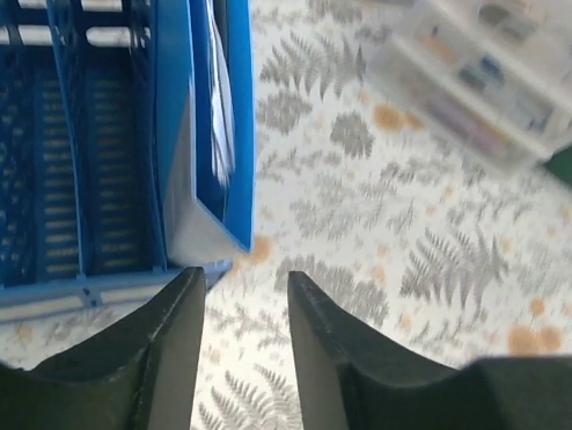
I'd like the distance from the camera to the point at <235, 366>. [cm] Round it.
It's roughly 43 centimeters from the lens.
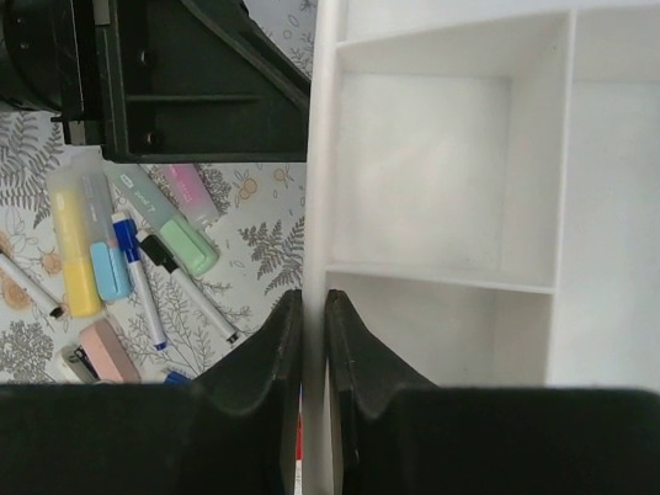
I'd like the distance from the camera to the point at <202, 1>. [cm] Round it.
It's roughly 17 centimeters from the lens.
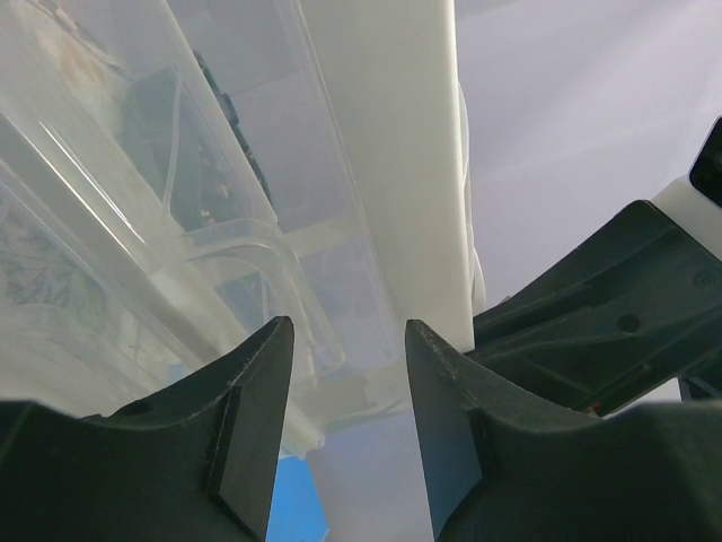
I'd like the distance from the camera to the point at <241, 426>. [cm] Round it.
It's roughly 8 centimeters from the lens.
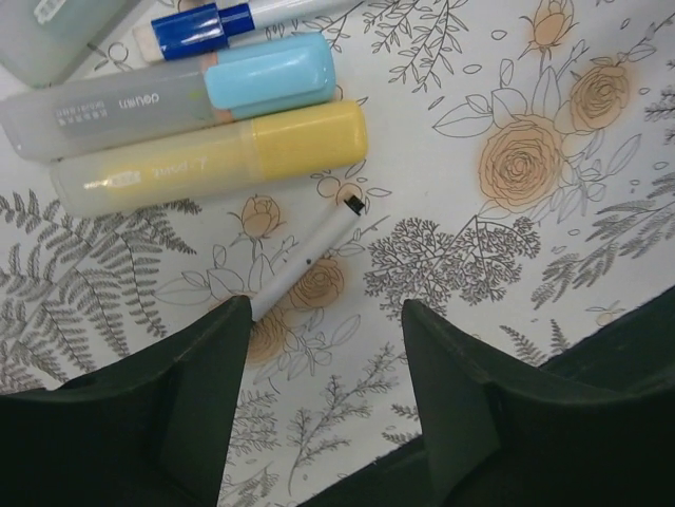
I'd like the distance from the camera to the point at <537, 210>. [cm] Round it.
It's roughly 19 centimeters from the lens.
